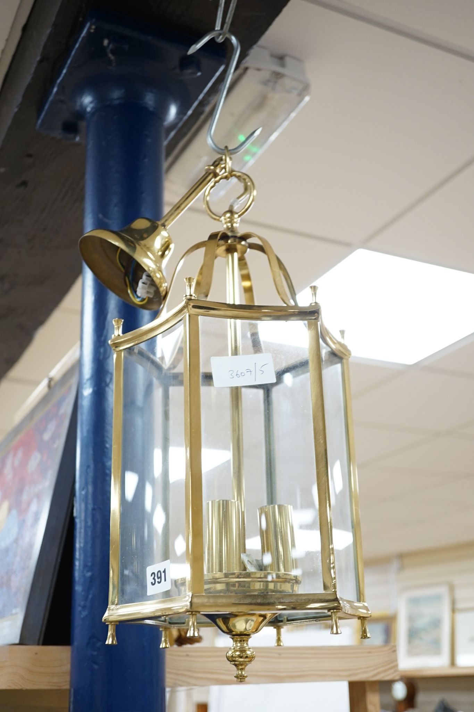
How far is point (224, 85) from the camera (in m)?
0.870
